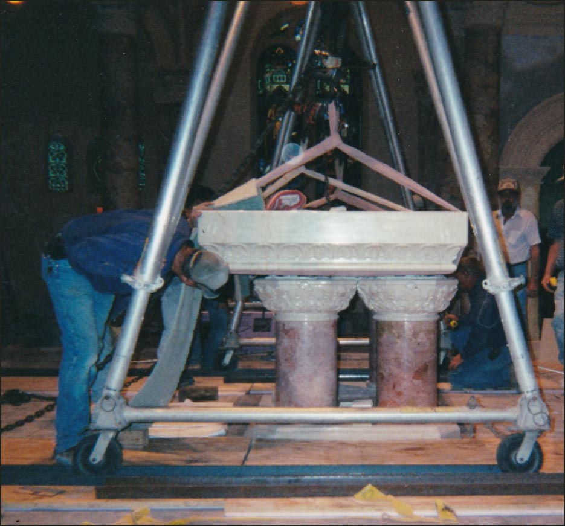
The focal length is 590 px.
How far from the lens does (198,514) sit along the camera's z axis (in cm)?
216

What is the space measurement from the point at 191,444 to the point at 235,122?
288 inches

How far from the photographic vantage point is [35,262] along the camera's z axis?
1002cm

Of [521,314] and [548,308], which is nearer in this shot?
[521,314]

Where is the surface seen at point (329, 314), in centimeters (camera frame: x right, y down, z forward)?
(23, 26, 292)

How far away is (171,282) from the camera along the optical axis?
340 cm

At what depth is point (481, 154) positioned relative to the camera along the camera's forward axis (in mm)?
6801

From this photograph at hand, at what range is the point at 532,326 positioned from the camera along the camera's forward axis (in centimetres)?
773

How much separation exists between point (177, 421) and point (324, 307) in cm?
95

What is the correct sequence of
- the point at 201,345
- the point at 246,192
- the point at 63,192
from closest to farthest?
the point at 246,192
the point at 201,345
the point at 63,192

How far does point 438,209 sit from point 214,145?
12.5 feet

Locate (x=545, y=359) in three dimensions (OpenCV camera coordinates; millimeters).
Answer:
(2324, 850, 5180)

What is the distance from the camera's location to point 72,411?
2646 millimetres

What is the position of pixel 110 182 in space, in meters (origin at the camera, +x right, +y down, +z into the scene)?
(-2.14, -1.01, 7.32)

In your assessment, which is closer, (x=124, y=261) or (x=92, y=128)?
(x=124, y=261)

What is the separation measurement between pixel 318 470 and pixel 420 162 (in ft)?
25.2

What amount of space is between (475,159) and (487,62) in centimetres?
528

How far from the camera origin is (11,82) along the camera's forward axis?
33.6ft

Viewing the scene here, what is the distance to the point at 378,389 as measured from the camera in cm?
296

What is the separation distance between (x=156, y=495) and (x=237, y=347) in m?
2.56

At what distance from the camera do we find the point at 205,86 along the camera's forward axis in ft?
7.31

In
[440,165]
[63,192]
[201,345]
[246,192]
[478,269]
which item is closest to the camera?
[246,192]
